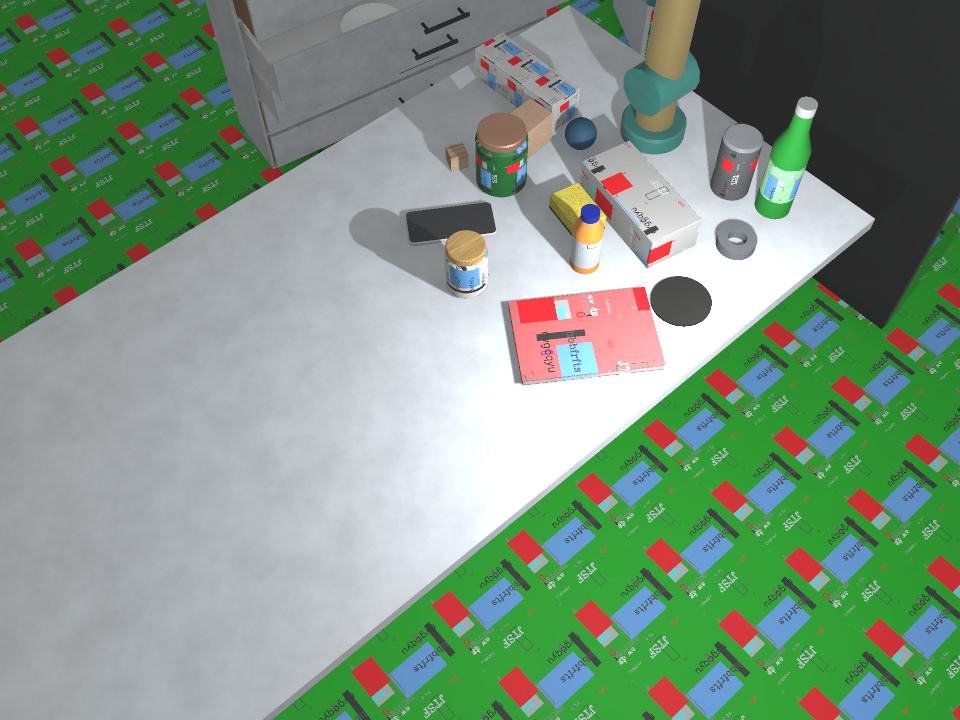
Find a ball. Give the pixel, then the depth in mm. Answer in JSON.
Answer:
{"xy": [580, 133], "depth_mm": 1750}

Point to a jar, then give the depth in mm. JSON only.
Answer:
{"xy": [466, 264], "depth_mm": 1542}

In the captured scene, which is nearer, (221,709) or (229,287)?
(221,709)

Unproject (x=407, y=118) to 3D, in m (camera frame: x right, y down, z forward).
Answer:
(-0.133, -0.443, 1.842)

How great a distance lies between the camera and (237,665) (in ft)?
4.271

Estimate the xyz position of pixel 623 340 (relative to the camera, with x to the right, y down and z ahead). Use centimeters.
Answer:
(22.2, -3.0, 155.6)

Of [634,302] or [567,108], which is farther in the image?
[567,108]

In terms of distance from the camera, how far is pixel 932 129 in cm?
193.5

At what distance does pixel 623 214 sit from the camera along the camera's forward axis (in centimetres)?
163.8

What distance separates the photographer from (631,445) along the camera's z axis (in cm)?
220.5

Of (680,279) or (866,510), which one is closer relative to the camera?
(680,279)

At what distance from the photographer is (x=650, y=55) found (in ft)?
5.412

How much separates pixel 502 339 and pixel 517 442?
184 millimetres

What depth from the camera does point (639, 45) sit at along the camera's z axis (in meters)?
2.826

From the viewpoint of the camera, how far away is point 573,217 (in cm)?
166.6

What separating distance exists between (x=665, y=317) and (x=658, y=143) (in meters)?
0.355

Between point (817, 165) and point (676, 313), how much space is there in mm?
846

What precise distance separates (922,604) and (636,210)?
103.4 centimetres

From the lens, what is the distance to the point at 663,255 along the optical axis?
5.383 feet
